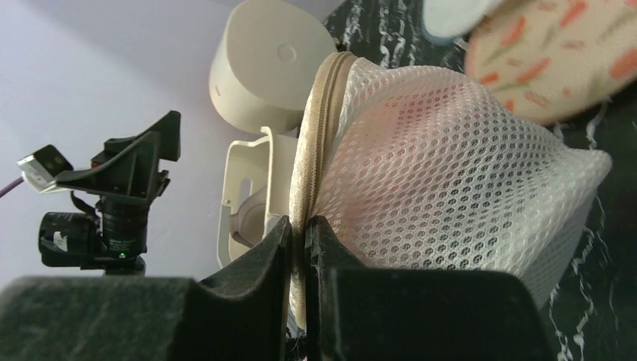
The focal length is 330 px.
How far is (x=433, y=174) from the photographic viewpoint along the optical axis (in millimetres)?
156

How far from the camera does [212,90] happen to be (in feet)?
2.290

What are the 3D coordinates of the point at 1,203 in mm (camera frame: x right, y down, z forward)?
(-675, 41, 686)

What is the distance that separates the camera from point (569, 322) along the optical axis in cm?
26.8

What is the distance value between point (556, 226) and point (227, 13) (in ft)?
3.028

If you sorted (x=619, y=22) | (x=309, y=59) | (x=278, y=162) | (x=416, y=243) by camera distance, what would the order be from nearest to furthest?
(x=416, y=243)
(x=619, y=22)
(x=278, y=162)
(x=309, y=59)

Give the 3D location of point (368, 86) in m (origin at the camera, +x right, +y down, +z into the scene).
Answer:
(0.023, -0.045, 0.150)

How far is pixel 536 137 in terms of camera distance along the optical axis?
0.535ft

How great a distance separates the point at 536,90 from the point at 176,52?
2.648 feet

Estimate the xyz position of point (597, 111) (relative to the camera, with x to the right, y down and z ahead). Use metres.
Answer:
(0.229, -0.059, 0.265)

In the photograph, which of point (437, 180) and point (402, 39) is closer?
point (437, 180)

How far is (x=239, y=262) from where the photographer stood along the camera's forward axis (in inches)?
3.66

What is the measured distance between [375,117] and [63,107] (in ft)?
2.738

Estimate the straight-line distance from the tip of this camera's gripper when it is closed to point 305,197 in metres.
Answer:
0.022

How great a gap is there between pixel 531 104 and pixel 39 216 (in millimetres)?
923

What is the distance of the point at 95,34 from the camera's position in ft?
2.424

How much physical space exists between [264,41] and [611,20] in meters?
0.513

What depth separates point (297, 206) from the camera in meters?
0.132

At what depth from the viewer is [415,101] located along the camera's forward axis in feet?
0.528

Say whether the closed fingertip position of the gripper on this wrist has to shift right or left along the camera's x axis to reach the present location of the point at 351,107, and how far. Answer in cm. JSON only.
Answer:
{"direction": "right", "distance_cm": 2.3}

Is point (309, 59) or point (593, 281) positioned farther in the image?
point (309, 59)

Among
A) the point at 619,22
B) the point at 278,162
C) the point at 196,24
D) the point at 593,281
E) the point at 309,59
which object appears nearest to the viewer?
the point at 619,22

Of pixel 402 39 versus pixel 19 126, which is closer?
pixel 402 39

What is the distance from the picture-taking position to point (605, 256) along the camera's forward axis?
0.251m

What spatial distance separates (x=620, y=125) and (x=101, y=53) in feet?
3.035

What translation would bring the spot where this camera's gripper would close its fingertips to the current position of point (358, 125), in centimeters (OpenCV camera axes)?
(2.8, -4.6, 1.0)

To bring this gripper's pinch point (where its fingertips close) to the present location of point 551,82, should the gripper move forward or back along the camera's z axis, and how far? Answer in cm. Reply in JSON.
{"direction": "forward", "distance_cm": 10.6}
